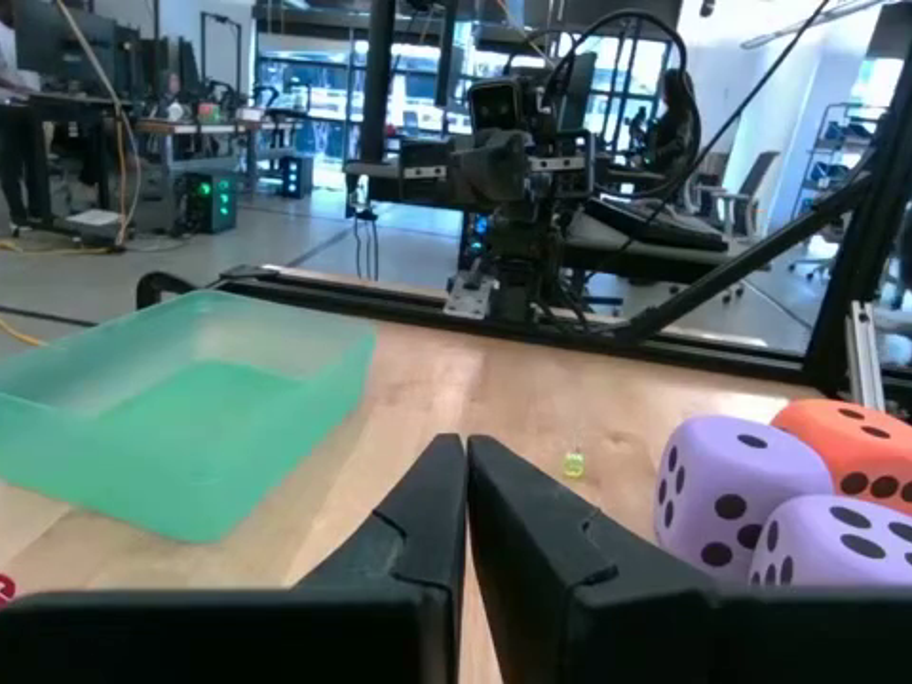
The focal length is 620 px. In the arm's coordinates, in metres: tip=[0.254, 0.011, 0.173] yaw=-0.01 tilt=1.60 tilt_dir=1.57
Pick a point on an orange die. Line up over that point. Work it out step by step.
Orange die: at (882, 456)
Where the gripper would land: below the image
Gap right in the image: about 0.279 m
Gap up in the image: about 0.222 m
Image right, in the arm's axes = (cos(yaw), sin(yaw)) = (cos(-0.01), sin(-0.01)) = (1.000, -0.010)
Image up, in the arm's axes = (-sin(yaw), cos(yaw)) = (0.010, 1.000)
Move = gap right * image right + gap up * image up = 0.279 * (1.000, -0.010) + 0.222 * (0.010, 1.000) = (0.281, 0.219) m
Goal = tip + move = (0.254, 0.011) + (0.281, 0.219) = (0.535, 0.230) m
Length of the move = sqrt(0.281^2 + 0.219^2) = 0.356 m
Lined up before moving (within 0.02 m)? 0.356 >= 0.02, so no
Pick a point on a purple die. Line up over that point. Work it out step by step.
Purple die: at (840, 542)
Where the gripper would land: below the image
Gap right in the image: about 0.203 m
Gap up in the image: about 0.142 m
Image right, in the arm's axes = (cos(yaw), sin(yaw)) = (cos(-0.01), sin(-0.01)) = (1.000, -0.010)
Image up, in the arm's axes = (-sin(yaw), cos(yaw)) = (0.010, 1.000)
Move = gap right * image right + gap up * image up = 0.203 * (1.000, -0.010) + 0.142 * (0.010, 1.000) = (0.204, 0.140) m
Goal = tip + move = (0.254, 0.011) + (0.204, 0.140) = (0.458, 0.151) m
Length of the move = sqrt(0.204^2 + 0.140^2) = 0.247 m
Lined up before moving (within 0.02 m)? 0.247 >= 0.02, so no
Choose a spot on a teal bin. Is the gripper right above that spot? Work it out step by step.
Teal bin: at (151, 418)
Where the gripper would land: below the image
Gap right in the image: about -0.192 m
Gap up in the image: about 0.336 m
Image right, in the arm's axes = (cos(yaw), sin(yaw)) = (cos(-0.01), sin(-0.01)) = (1.000, -0.010)
Image up, in the arm's axes = (-sin(yaw), cos(yaw)) = (0.010, 1.000)
Move = gap right * image right + gap up * image up = -0.192 * (1.000, -0.010) + 0.336 * (0.010, 1.000) = (-0.189, 0.338) m
Goal = tip + move = (0.254, 0.011) + (-0.189, 0.338) = (0.065, 0.349) m
Length of the move = sqrt((-0.189)^2 + 0.338^2) = 0.387 m
Lined up (within 0.02 m)? 0.387 >= 0.02, so no
